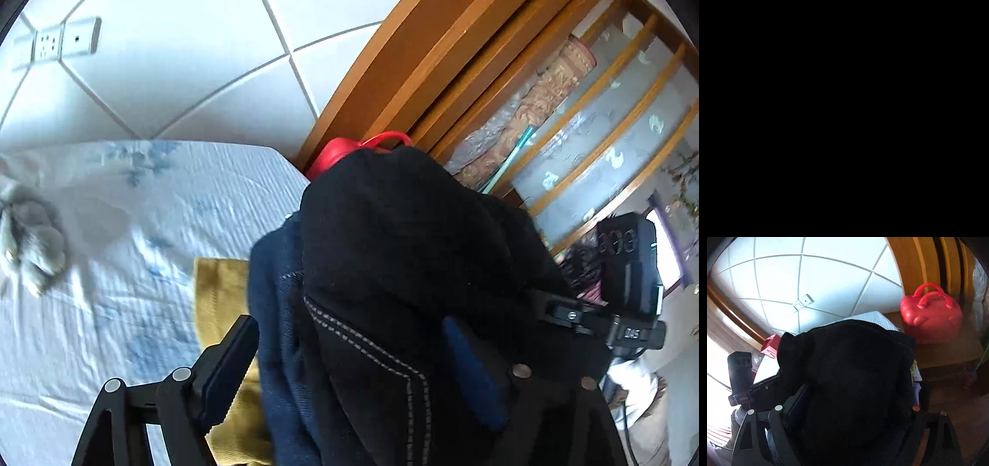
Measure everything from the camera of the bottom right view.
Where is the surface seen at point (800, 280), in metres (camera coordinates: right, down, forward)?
(-0.296, -0.477, 0.522)

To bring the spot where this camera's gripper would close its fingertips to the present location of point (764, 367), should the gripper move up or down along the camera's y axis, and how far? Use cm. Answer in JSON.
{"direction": "down", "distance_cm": 8.0}

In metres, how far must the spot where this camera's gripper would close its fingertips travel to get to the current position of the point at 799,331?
1.021

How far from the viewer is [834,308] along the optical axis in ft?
2.331

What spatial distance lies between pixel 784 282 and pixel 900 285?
29.38 inches

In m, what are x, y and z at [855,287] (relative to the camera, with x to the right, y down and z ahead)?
(0.049, -0.406, 0.550)

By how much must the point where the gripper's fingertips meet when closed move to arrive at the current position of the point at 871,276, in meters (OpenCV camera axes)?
(0.135, -0.473, 0.342)

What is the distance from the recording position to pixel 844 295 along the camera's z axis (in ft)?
2.009

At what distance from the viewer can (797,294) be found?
617mm

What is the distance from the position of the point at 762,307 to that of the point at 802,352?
1.055 metres

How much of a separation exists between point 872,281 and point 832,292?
25.9 cm

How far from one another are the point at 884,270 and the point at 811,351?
0.596m

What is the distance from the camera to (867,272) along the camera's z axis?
17.96 inches

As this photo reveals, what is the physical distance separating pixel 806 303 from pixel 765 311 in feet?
1.632

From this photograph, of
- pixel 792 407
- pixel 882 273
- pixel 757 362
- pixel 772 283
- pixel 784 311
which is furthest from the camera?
pixel 757 362

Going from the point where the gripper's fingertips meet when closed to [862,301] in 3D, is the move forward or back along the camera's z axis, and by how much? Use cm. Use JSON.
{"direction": "forward", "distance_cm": 50.1}

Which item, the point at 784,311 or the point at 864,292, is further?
the point at 784,311

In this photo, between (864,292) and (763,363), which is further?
(763,363)

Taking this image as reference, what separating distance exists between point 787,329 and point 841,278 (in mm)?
776

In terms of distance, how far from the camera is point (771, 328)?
983 mm

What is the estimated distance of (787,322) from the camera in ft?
2.884

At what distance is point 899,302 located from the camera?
0.579m

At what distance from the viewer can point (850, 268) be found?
0.447 m

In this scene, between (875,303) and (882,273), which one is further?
(875,303)

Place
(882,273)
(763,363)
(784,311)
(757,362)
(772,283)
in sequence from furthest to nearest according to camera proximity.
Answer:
(757,362) → (763,363) → (784,311) → (772,283) → (882,273)

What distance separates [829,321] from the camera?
83.3 cm

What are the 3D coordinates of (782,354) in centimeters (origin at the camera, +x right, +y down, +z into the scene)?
(-6.0, -0.1, 8.8)
